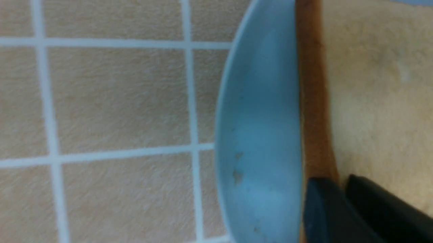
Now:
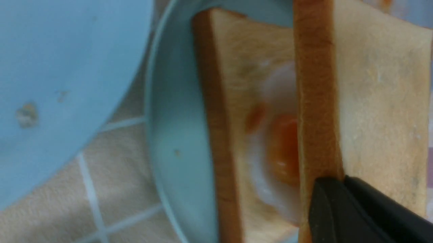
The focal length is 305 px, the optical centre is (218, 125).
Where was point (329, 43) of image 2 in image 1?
moved
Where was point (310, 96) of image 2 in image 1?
moved
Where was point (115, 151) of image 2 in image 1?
out of view
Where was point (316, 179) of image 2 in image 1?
on the gripper
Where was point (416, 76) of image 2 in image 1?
out of view
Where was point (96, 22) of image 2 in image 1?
out of view
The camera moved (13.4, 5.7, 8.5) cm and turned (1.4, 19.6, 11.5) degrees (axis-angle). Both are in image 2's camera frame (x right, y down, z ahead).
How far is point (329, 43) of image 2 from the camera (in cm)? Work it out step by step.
Match in image 1: it moved, so can't triangulate
Depth by eye ~ 10.8 cm
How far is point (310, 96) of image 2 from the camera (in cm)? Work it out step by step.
Match in image 1: it moved, so can't triangulate
Depth by eye ~ 11.1 cm
